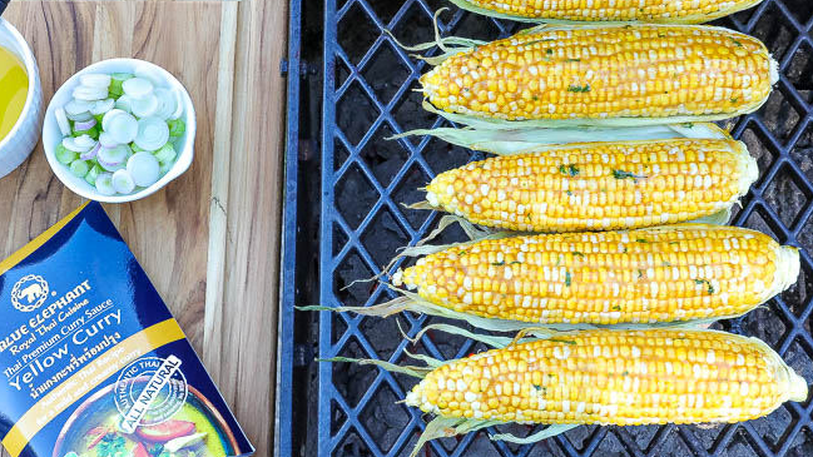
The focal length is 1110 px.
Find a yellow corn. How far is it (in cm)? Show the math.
Position in the image: (613, 378)
Edges: (410, 393), (797, 374)
Size in the image = sqrt((797 - 410)^2 + (393 - 374)^2) = 387 px
Real size ≈ 18.4 cm
Distance = focal length * real size / size in the image = 1110 * 18.4 / 387 = 52.8 cm
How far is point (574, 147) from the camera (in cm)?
55.6
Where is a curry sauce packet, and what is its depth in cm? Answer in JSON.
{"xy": [92, 385], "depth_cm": 56.3}
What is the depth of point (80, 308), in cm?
57.8
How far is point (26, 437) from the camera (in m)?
0.56
